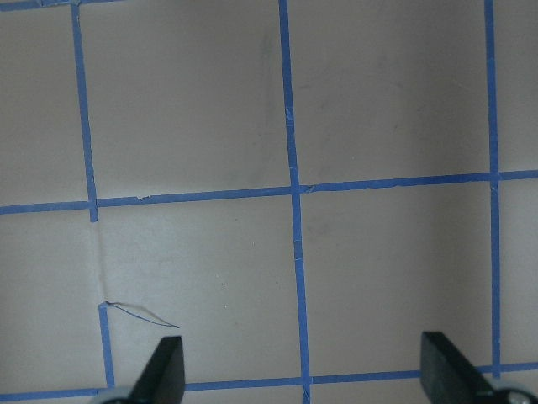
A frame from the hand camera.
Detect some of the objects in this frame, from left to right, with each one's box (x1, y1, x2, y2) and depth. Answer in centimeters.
blue tape: [0, 201, 88, 215], 47.7 cm
blue tape: [98, 303, 115, 388], 48.8 cm
blue tape: [186, 378, 303, 391], 49.3 cm
blue tape: [279, 0, 312, 404], 46.1 cm
blue tape: [313, 370, 420, 384], 49.0 cm
blue tape: [499, 170, 538, 181], 46.6 cm

